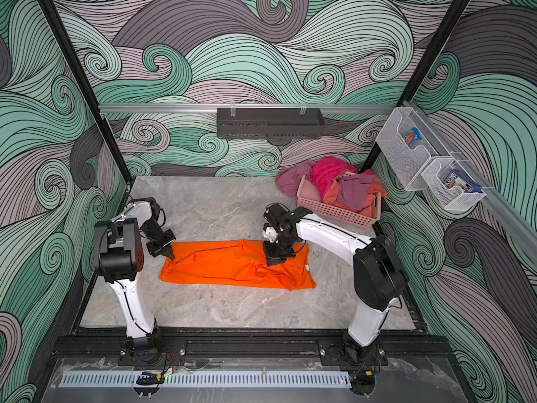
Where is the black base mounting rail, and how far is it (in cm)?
(172, 350), 75.6 cm
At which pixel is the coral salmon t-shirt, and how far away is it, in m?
(330, 196), 1.089 m
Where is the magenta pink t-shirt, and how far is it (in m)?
(325, 170), 1.106 m
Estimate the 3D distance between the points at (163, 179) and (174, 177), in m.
0.057
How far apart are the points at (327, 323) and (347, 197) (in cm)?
54.3
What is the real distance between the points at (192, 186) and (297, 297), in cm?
69.0
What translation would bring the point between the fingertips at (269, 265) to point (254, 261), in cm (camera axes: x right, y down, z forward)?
-4.6, 0.3, 5.7
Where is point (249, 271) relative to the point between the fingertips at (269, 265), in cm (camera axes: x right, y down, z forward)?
-6.6, 3.6, 4.4
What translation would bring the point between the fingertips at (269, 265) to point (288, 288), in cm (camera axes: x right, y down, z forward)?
6.6, 8.1, -1.0
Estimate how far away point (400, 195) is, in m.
0.986
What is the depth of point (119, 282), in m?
0.553
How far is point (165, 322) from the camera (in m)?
0.812
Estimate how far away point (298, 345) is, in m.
0.771
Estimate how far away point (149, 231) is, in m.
0.817
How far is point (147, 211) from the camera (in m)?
0.733
